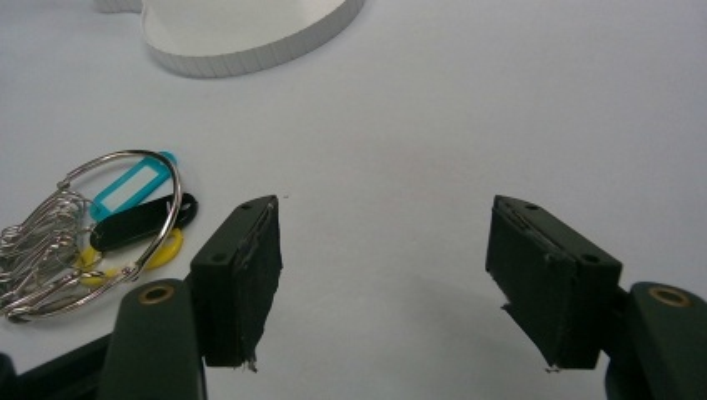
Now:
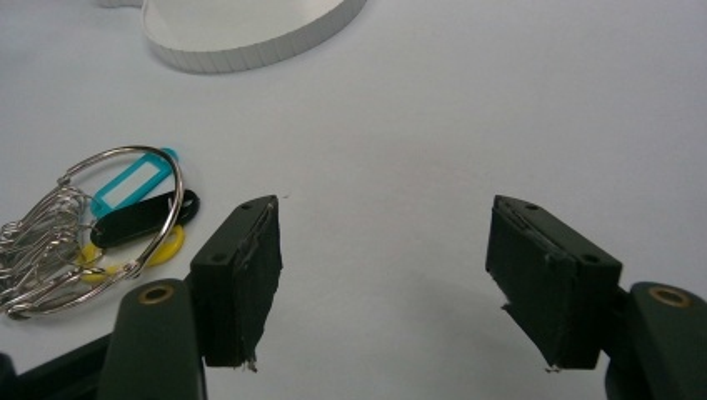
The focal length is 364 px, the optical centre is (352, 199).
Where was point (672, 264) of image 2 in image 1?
[669, 263]
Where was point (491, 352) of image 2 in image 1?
[488, 352]
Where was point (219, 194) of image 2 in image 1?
[217, 197]
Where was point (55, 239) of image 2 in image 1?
[55, 242]
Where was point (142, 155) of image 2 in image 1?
[141, 159]
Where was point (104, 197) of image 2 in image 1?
[103, 201]
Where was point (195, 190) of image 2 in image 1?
[194, 194]
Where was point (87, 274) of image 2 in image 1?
[86, 277]
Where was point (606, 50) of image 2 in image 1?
[601, 52]
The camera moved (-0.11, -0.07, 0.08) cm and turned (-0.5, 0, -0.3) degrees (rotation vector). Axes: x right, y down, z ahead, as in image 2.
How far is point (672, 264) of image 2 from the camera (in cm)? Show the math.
Match in image 1: (669, 263)
Lens distortion: small
Corrected for the turn = (669, 263) rotated by (0.5, 0, 0.3) degrees = (668, 261)
Parallax in x = 668 − 672 = -4 px, too small to triangulate
Depth by eye ≈ 12.5 cm
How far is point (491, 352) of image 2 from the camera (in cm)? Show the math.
Match in image 1: (488, 352)
Lens distortion: small
Corrected for the turn = (488, 352) rotated by (0.5, 0, 0.3) degrees = (487, 349)
Parallax in x = 487 − 491 = -4 px, too small to triangulate
Depth by eye ≈ 11.9 cm
